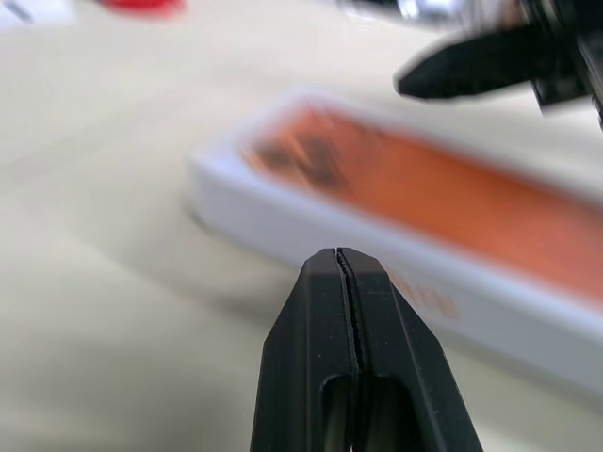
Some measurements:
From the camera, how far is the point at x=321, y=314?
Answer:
around 2.5 inches
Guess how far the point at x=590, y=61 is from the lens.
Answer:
around 6.1 inches
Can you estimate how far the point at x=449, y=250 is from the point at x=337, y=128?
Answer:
around 2.4 inches
